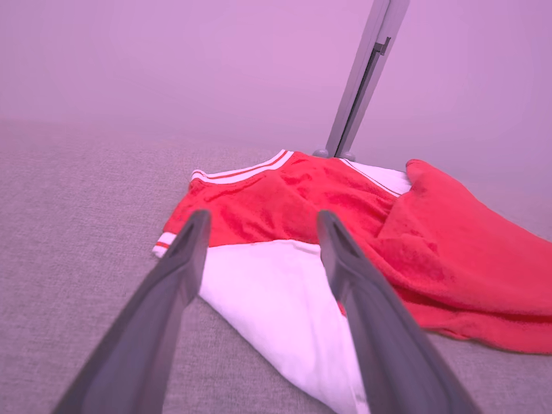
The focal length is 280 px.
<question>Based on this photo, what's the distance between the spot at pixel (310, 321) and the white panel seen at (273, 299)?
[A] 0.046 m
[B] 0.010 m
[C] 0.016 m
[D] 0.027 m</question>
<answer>[D]</answer>
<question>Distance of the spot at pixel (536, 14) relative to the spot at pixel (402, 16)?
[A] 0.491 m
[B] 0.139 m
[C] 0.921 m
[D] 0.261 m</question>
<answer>[D]</answer>
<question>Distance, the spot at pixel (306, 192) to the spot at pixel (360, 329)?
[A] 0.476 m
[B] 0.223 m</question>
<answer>[B]</answer>
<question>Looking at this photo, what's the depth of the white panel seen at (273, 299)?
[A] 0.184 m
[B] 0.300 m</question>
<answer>[A]</answer>
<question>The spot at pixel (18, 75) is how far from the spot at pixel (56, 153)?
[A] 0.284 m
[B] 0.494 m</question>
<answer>[B]</answer>
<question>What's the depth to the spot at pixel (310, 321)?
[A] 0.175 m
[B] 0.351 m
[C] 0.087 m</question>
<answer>[A]</answer>
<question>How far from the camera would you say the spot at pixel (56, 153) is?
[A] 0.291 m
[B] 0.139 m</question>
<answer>[A]</answer>
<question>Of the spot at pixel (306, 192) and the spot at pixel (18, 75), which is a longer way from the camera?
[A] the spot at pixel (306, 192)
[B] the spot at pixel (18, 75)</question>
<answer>[B]</answer>
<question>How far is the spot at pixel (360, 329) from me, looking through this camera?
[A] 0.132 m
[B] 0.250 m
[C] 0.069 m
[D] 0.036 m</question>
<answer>[C]</answer>
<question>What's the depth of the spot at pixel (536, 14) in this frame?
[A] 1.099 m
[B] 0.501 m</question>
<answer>[B]</answer>
